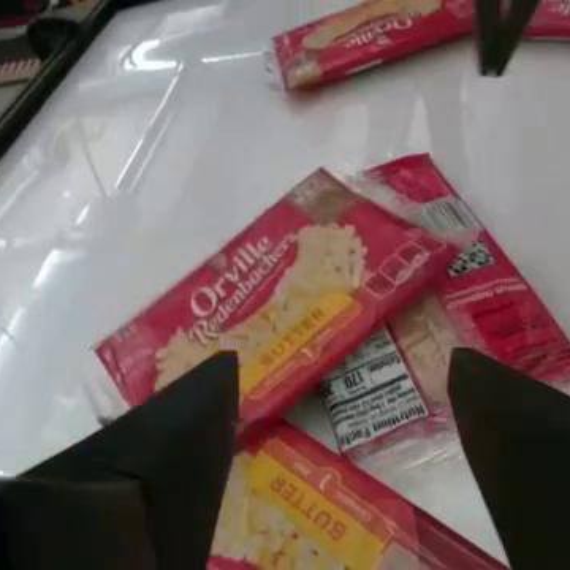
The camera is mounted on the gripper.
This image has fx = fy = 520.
(1) Moving forward 0.06 metres along where it's aimed, does the hand stay short of the butter packet?
Solution: Yes.
(2) Should the end effector go left or right so it's aligned with the butter packet?
Solution: left
